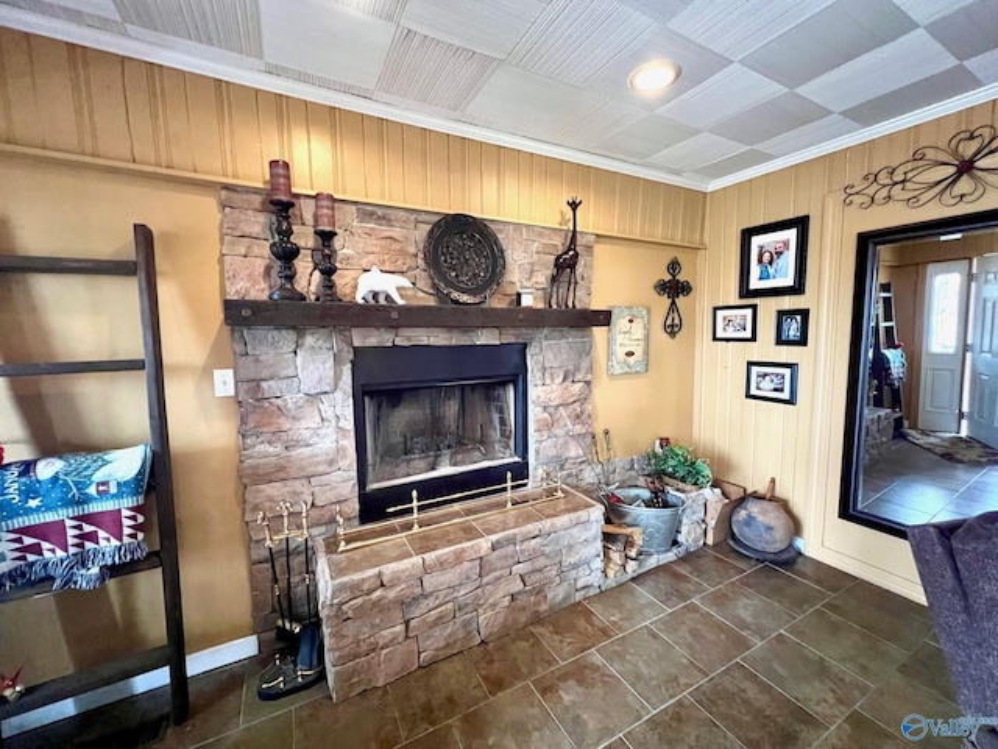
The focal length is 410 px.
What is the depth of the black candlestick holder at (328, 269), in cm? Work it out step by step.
Edge pixels: (324, 229), (327, 301)
Actual span ~ 32.6 cm
Span in the image = sqrt((327 - 324)**2 + (301 - 229)**2) = 72 px
Distance from the camera = focal length * actual span / span in the image = 410 * 32.6 / 72 = 185.6 cm
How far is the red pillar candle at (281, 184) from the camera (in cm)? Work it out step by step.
Edge pixels: (280, 159), (282, 202)
Actual span ~ 17.9 cm
Span in the image = sqrt((282 - 280)**2 + (202 - 159)**2) = 43 px
Distance from the camera = focal length * actual span / span in the image = 410 * 17.9 / 43 = 170.7 cm
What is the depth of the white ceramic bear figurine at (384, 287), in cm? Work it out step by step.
Edge pixels: (356, 284), (413, 286)
Actual span ~ 26.8 cm
Span in the image = sqrt((413 - 356)**2 + (286 - 284)**2) = 57 px
Distance from the camera = focal length * actual span / span in the image = 410 * 26.8 / 57 = 192.8 cm
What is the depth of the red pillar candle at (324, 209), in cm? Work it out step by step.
Edge pixels: (324, 192), (324, 230)
Actual span ~ 16.5 cm
Span in the image = 230 - 192 = 38 px
Distance from the camera = focal length * actual span / span in the image = 410 * 16.5 / 38 = 178.0 cm
